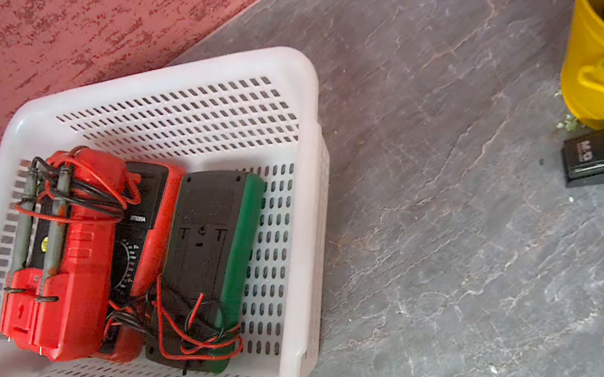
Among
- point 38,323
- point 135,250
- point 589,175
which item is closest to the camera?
point 589,175

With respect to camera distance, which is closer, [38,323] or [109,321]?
[38,323]

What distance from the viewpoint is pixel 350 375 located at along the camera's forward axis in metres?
0.320

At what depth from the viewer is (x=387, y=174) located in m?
0.352

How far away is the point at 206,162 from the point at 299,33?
0.166 m

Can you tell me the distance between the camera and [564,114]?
0.285 m

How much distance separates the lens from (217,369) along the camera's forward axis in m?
0.348

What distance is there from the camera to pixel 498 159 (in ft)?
0.998

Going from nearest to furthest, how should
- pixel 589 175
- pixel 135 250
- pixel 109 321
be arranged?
1. pixel 589 175
2. pixel 109 321
3. pixel 135 250

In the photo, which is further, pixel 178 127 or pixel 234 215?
pixel 178 127

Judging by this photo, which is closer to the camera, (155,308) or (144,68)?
(155,308)

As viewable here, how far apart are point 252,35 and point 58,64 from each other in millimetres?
240

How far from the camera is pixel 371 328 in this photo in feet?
1.057

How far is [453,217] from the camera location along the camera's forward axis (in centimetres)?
31.1

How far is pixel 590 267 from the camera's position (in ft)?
0.818

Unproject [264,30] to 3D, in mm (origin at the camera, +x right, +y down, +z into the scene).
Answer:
(-37, -165, 476)

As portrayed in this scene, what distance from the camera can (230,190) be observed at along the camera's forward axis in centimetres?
38.9

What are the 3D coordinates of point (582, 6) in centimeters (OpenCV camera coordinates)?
(15.5, -9.5, 19.9)

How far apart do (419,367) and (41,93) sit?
0.554 metres

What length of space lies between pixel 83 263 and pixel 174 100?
15.3 cm

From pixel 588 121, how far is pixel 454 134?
104 millimetres

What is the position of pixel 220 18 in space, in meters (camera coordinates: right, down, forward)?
(-0.095, -0.197, 0.540)
